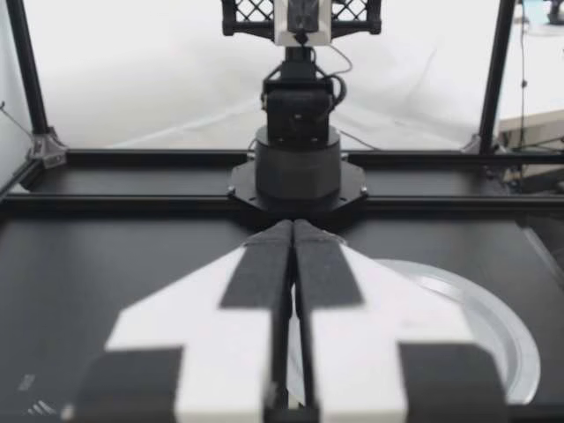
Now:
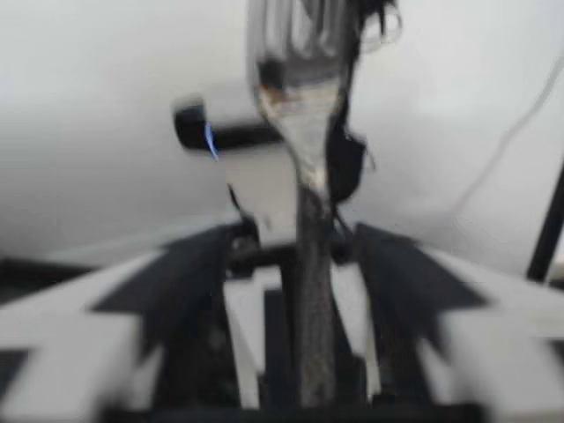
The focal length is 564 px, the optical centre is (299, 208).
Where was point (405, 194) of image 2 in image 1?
[381, 68]
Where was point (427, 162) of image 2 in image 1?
[395, 38]
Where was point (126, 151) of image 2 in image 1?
[152, 59]
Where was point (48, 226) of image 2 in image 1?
[98, 126]
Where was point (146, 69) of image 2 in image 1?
out of view
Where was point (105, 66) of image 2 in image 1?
out of view
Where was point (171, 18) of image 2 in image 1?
out of view
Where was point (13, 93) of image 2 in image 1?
[60, 17]
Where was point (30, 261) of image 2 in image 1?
[90, 149]
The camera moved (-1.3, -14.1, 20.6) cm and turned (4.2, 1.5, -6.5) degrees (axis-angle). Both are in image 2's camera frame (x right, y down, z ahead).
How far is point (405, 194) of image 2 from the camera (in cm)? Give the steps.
In image 1: (381, 68)
Lens distortion: small
With the camera's turn undone = (381, 68) rotated by (-4.2, -1.5, 6.5) degrees = (378, 121)
Parallax in y = 121 − 194 = -73 px
Pixels from centre = 121 − 208 = -87 px
Depth = (focal length × move down − pixels from centre × move ahead) / parallax = (564 × (-14.1) − (-87) × 20.6) / (-73) = (-7952.4 − (-1792.2)) / (-73) = -6160.2 / (-73) = 84.4 cm
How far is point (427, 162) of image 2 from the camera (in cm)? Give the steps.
In image 1: (395, 38)
Lens distortion: small
With the camera's turn undone = (395, 38) rotated by (-4.2, -1.5, 6.5) degrees = (394, 94)
Parallax in y = 94 − 162 = -68 px
Pixels from centre = 94 − 208 = -114 px
Depth = (focal length × move down − pixels from centre × move ahead) / parallax = (564 × (-14.1) − (-114) × 20.6) / (-68) = (-7952.4 − (-2348.4)) / (-68) = -5604 / (-68) = 82.4 cm
